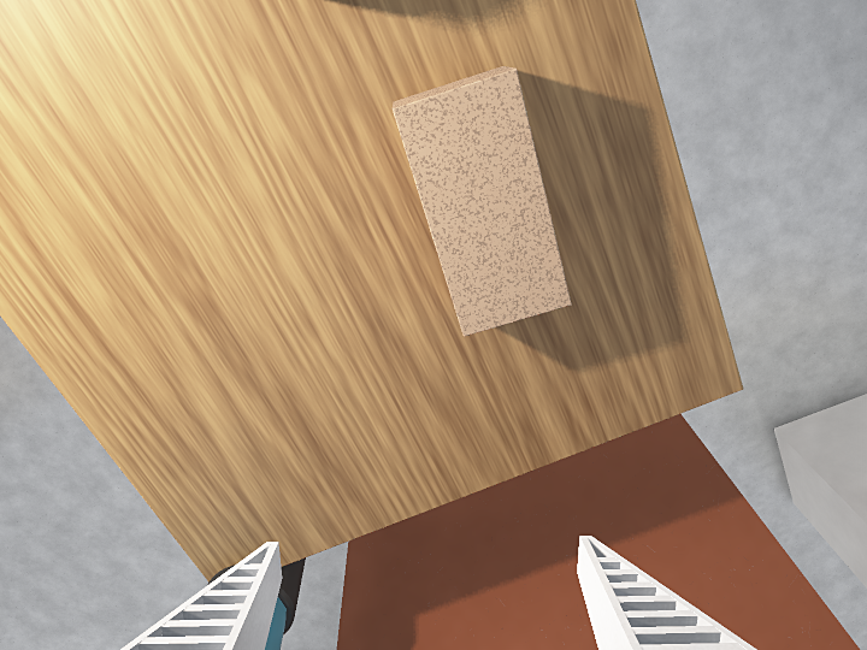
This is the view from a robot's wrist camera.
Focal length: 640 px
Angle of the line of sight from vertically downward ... 23°
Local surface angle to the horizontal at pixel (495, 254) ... 0°
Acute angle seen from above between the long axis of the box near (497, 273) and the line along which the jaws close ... 74°
